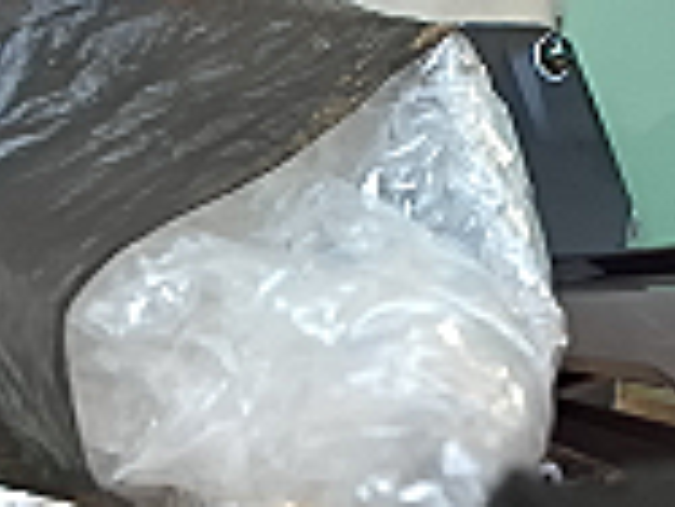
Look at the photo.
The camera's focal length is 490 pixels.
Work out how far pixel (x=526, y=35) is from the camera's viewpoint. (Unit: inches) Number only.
23.0
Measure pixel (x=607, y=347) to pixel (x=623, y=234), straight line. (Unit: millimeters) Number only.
503
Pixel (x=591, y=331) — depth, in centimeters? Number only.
18.4
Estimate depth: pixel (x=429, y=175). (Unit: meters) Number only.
0.159
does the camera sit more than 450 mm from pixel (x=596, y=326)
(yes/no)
No
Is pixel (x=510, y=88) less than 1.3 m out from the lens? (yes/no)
Yes
